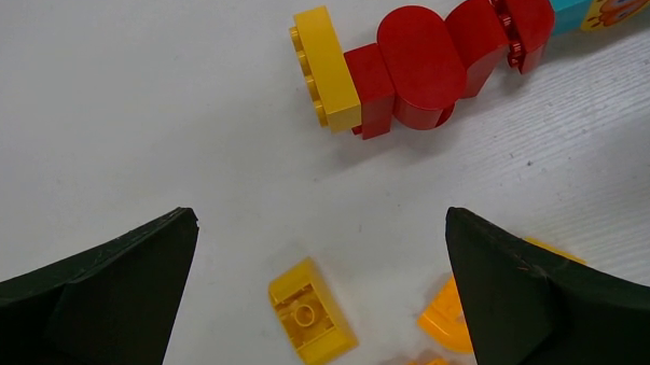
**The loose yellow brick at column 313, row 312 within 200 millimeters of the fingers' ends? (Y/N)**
Y.

